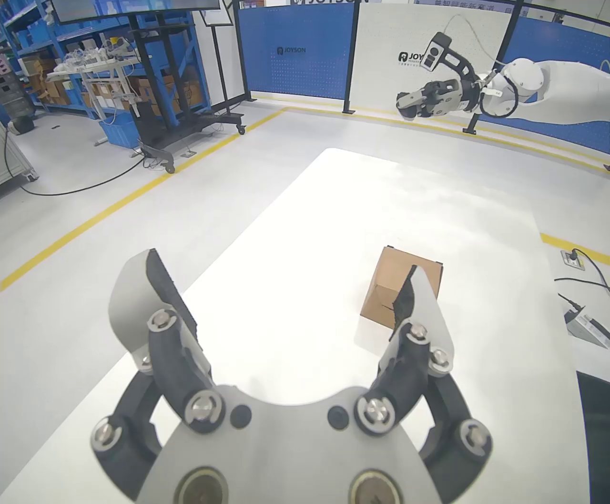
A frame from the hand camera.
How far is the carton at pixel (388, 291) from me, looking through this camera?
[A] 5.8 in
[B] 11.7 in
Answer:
[B]
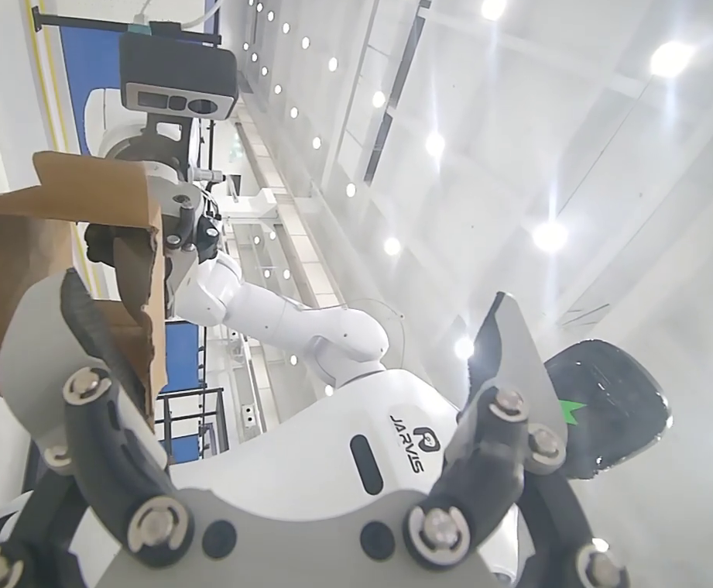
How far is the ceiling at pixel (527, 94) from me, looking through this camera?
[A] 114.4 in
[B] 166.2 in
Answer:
[B]
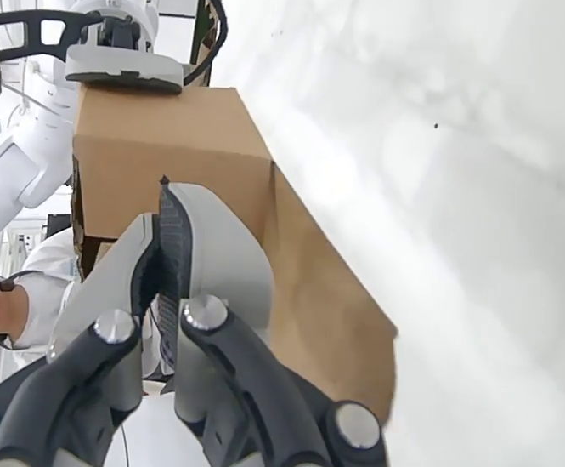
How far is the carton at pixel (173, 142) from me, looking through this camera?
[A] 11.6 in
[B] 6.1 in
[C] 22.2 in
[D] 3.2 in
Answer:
[B]
